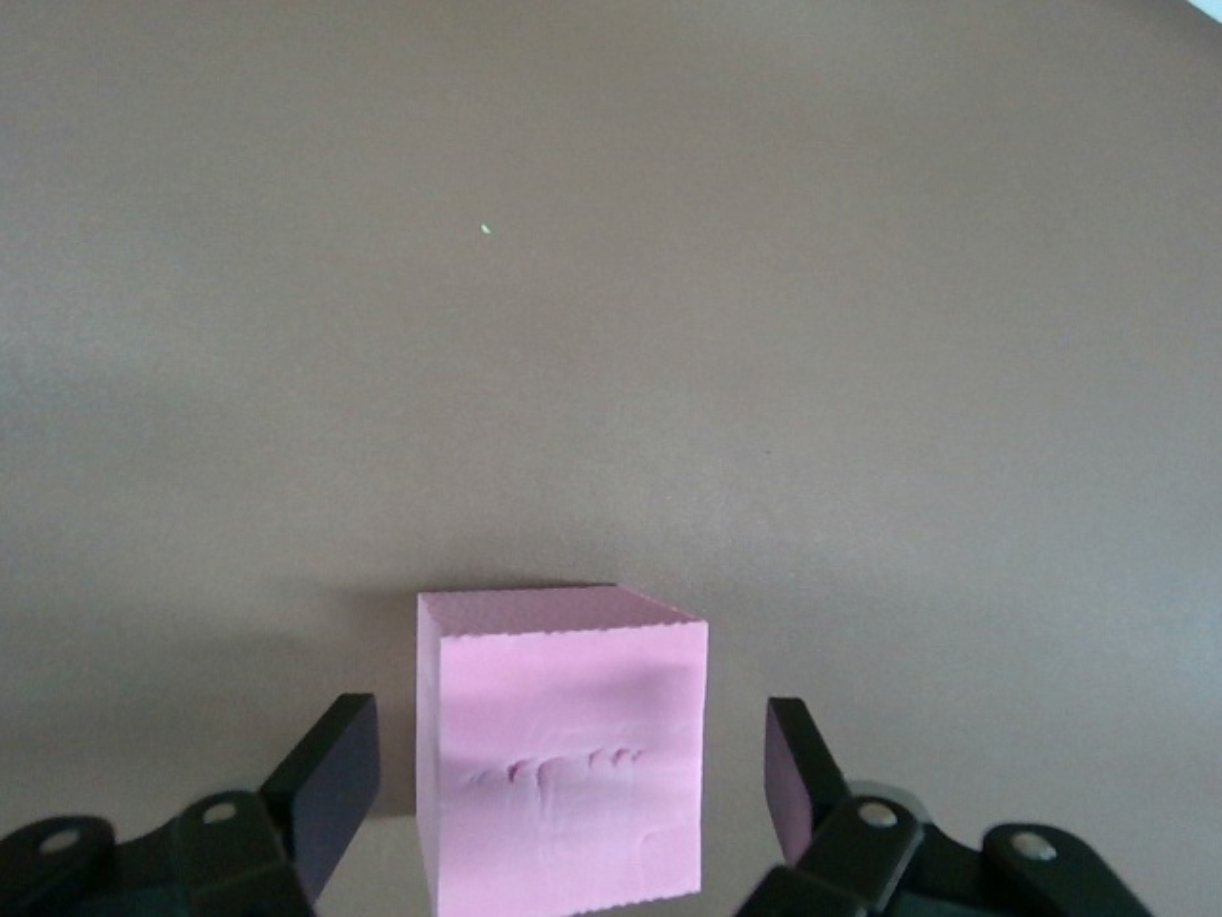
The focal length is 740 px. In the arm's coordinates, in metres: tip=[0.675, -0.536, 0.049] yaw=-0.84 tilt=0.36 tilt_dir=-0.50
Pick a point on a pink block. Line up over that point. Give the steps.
Pink block: pixel (562, 746)
Going straight down, the gripper lands at: (570, 746)
Error right in the picture ≈ -0.004 m
Error up in the picture ≈ 0.002 m
Picture right, in the arm's axes = (cos(yaw), sin(yaw)) = (cos(-0.84), sin(-0.84)) = (0.667, -0.745)
Picture up, in the arm's axes = (-sin(yaw), cos(yaw)) = (0.745, 0.667)
Move = error right × picture right + error up × picture up = -0.004 × (0.667, -0.745) + 0.002 × (0.745, 0.667) = (-0.001, 0.004) m
Goal = tip + move = (0.675, -0.536) + (-0.001, 0.004) = (0.674, -0.532) m
Length of the move = √((-0.001)² + 0.004²) = 0.004 m
Lined up to begin with (within 0.02 m)? 0.004 < 0.02, so yes
